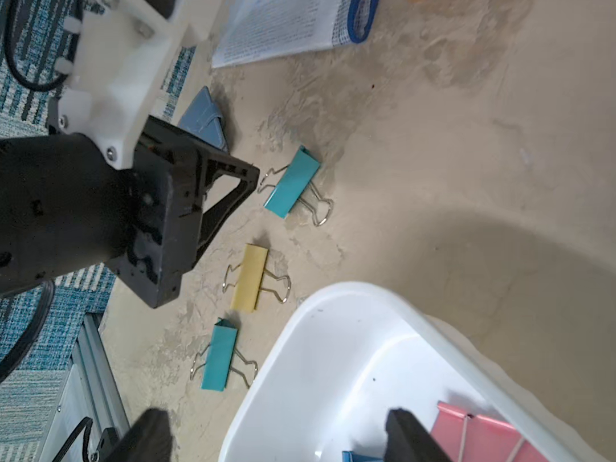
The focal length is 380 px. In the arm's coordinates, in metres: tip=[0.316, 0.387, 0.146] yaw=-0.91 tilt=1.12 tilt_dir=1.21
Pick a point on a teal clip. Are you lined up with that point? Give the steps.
Teal clip: at (216, 367)
Where the gripper would land if it went straight down: (480, 419)
Error right in the picture ≈ -0.207 m
Error up in the picture ≈ 0.028 m
Picture right, in the arm's axes = (cos(yaw), sin(yaw)) = (cos(-0.91), sin(-0.91)) = (0.614, -0.790)
Picture up, in the arm's axes = (-sin(yaw), cos(yaw)) = (0.790, 0.614)
Move = error right × picture right + error up × picture up = -0.207 × (0.614, -0.790) + 0.028 × (0.790, 0.614) = (-0.105, 0.181) m
Target = tip + move = (0.316, 0.387) + (-0.105, 0.181) = (0.211, 0.568) m
Distance to move = √((-0.105)² + 0.181²) = 0.209 m
Lined up (within 0.02 m)? 0.209 ≥ 0.02, so no
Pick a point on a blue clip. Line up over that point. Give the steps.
Blue clip: at (288, 192)
Where the gripper would land if it went straight down: (480, 419)
Error right in the picture ≈ -0.113 m
Error up in the picture ≈ 0.145 m
Picture right, in the arm's axes = (cos(yaw), sin(yaw)) = (cos(-0.91), sin(-0.91)) = (0.614, -0.790)
Picture up, in the arm's axes = (-sin(yaw), cos(yaw)) = (0.790, 0.614)
Move = error right × picture right + error up × picture up = -0.113 × (0.614, -0.790) + 0.145 × (0.790, 0.614) = (0.045, 0.178) m
Target = tip + move = (0.316, 0.387) + (0.045, 0.178) = (0.361, 0.565) m
Distance to move = √(0.045² + 0.178²) = 0.184 m
Lined up already (within 0.02 m)? 0.184 ≥ 0.02, so no
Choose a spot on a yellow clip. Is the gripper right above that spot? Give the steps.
Yellow clip: at (254, 263)
Where the gripper would land if it went straight down: (480, 419)
Error right in the picture ≈ -0.157 m
Error up in the picture ≈ 0.101 m
Picture right, in the arm's axes = (cos(yaw), sin(yaw)) = (cos(-0.91), sin(-0.91)) = (0.614, -0.790)
Picture up, in the arm's axes = (-sin(yaw), cos(yaw)) = (0.790, 0.614)
Move = error right × picture right + error up × picture up = -0.157 × (0.614, -0.790) + 0.101 × (0.790, 0.614) = (-0.017, 0.186) m
Target = tip + move = (0.316, 0.387) + (-0.017, 0.186) = (0.299, 0.573) m
Distance to move = √((-0.017)² + 0.186²) = 0.187 m
Lined up (within 0.02 m)? 0.187 ≥ 0.02, so no
